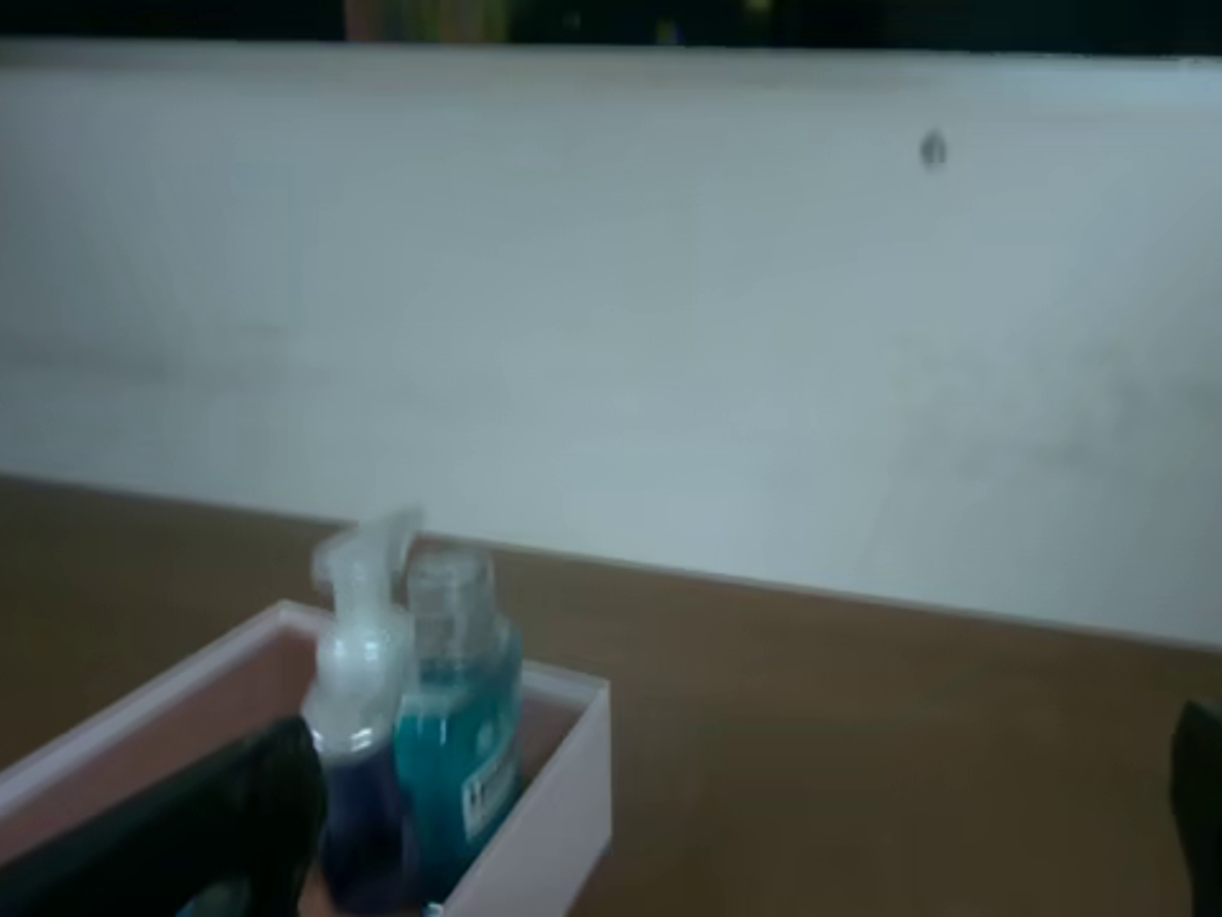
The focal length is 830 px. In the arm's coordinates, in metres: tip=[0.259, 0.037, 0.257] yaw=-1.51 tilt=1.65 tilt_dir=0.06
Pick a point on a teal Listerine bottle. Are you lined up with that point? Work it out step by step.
Teal Listerine bottle: pixel (456, 714)
Spot straight below the gripper: below the picture
Gap right in the picture ≈ -0.092 m
Gap up in the picture ≈ 0.182 m
Picture right, in the arm's axes = (cos(yaw), sin(yaw)) = (cos(-1.51), sin(-1.51)) = (0.061, -0.998)
Picture up, in the arm's axes = (-sin(yaw), cos(yaw)) = (0.998, 0.061)
Move = gap right × picture right + gap up × picture up = -0.092 × (0.061, -0.998) + 0.182 × (0.998, 0.061) = (0.176, 0.103) m
New position = tip + move = (0.259, 0.037) + (0.176, 0.103) = (0.435, 0.140) m
Length of the move = √(0.176² + 0.103²) = 0.204 m
Lined up (within 0.02 m)? 0.204 ≥ 0.02, so no
